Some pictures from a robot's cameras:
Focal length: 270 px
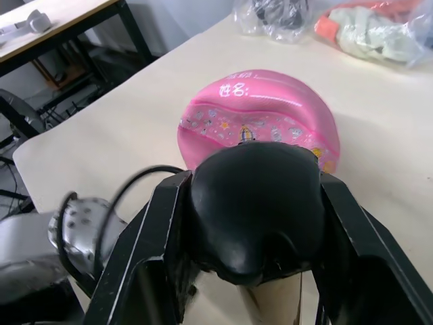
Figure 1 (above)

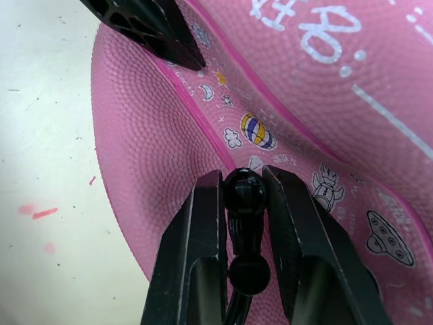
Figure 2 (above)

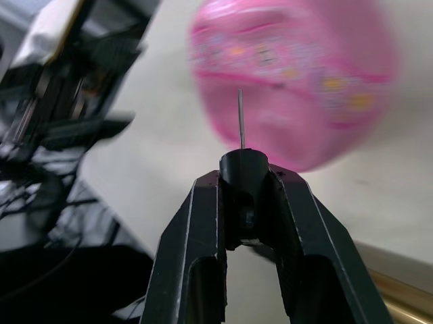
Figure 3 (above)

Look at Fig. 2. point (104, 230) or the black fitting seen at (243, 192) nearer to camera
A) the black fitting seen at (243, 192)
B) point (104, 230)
A) the black fitting seen at (243, 192)
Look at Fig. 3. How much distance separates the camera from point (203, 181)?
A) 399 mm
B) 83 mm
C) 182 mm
B) 83 mm
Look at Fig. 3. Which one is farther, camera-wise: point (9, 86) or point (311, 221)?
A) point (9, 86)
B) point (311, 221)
A) point (9, 86)
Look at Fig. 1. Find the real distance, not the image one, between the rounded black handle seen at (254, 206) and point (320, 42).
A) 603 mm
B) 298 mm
A) 603 mm
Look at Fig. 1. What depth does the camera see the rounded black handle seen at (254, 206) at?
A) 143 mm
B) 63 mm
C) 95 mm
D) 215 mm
B) 63 mm
